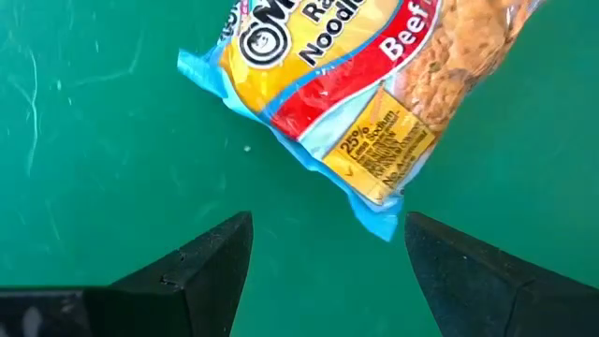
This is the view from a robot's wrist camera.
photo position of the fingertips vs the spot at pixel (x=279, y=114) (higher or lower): lower
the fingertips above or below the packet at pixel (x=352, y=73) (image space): below
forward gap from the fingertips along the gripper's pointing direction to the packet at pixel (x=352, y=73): 0.027 meters
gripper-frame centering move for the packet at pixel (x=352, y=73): right: 0.009 meters and up: 0.051 meters
